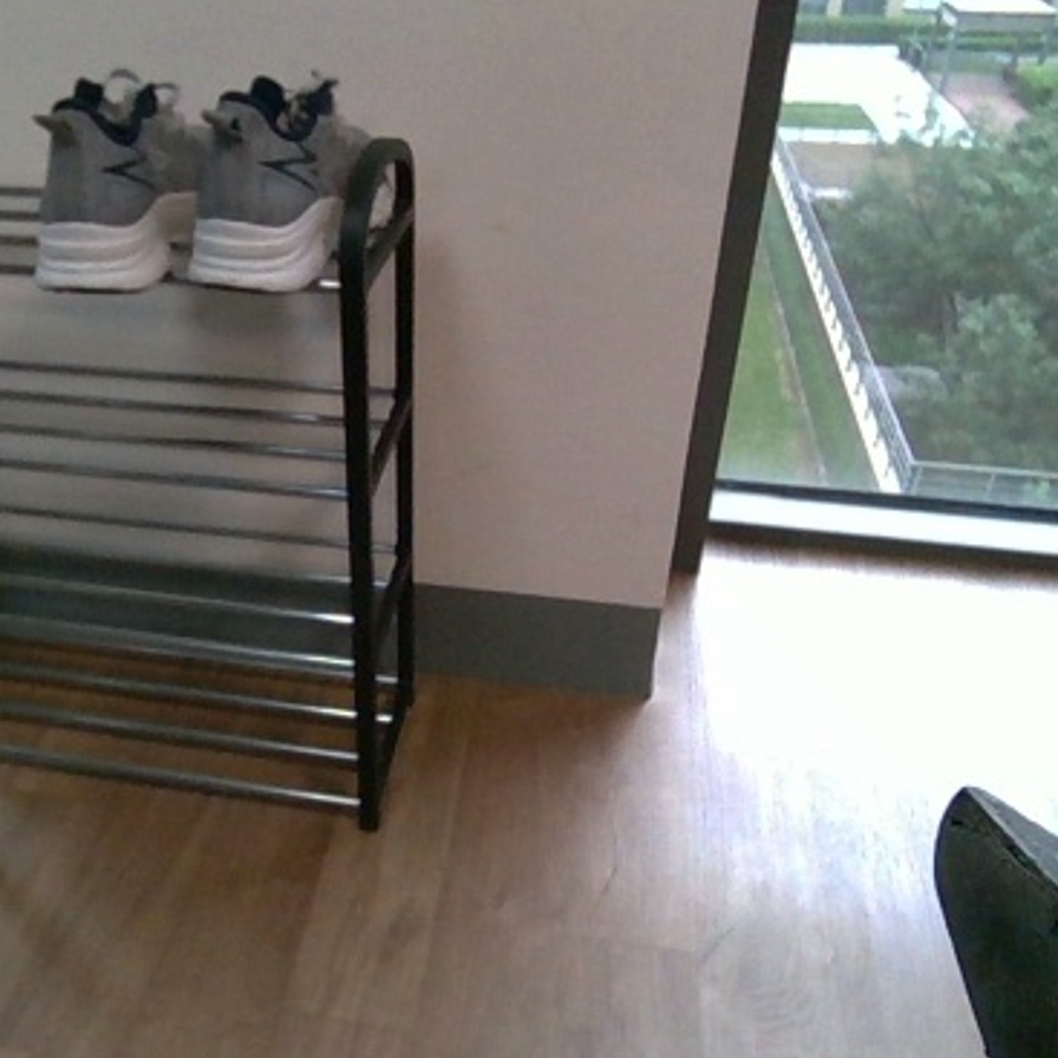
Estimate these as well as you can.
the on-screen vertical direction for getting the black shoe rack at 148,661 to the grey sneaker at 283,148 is up
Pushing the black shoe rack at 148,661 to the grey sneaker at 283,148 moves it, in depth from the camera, closer
